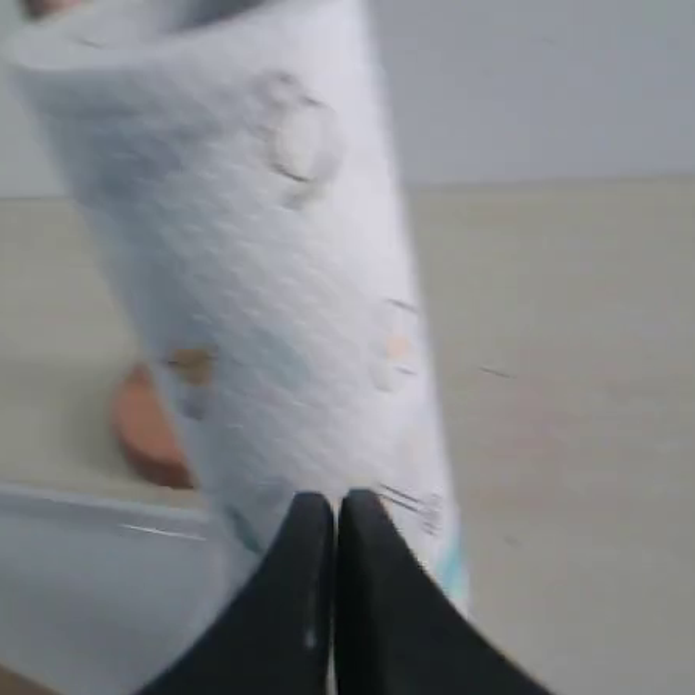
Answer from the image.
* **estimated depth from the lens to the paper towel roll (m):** 0.152
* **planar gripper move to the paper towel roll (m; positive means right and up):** -0.024, 0.058
